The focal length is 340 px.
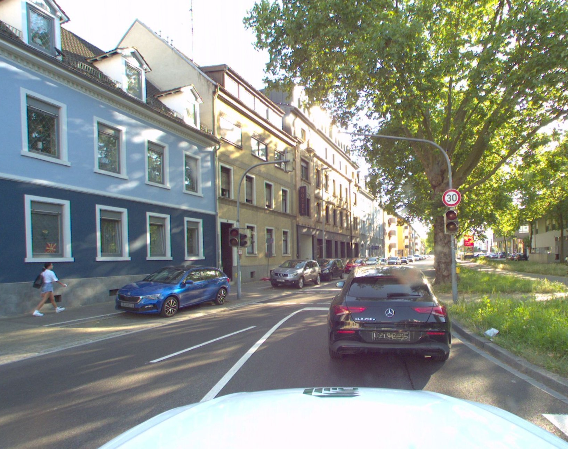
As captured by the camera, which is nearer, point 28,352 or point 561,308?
point 561,308

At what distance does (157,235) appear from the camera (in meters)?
17.1

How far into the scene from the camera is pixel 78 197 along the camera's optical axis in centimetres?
1335

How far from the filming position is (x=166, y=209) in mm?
16885

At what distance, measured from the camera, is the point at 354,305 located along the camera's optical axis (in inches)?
171

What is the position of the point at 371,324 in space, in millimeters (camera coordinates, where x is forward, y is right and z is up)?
(4164, 1151, -1281)

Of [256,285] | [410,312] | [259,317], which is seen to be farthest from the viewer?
[256,285]

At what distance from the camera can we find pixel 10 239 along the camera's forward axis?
37.4ft

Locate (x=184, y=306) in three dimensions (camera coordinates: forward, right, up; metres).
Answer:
(11.33, -3.17, -2.67)

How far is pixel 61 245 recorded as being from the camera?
1281cm

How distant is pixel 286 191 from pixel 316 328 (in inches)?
844

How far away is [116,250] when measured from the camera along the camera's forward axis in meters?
15.0

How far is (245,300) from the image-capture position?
14.0 m

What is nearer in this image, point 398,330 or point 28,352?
point 398,330

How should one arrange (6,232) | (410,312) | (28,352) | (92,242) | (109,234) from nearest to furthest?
(410,312) → (28,352) → (6,232) → (92,242) → (109,234)

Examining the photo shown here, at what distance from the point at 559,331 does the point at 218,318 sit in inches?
323

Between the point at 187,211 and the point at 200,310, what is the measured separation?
734cm

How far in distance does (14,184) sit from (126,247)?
418 cm

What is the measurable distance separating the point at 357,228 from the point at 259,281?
27301 millimetres

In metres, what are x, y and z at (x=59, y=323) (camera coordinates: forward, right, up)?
(9.78, -5.99, -2.68)

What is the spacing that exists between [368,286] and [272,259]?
68.3 feet

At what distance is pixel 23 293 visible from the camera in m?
11.4

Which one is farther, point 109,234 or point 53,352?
point 109,234
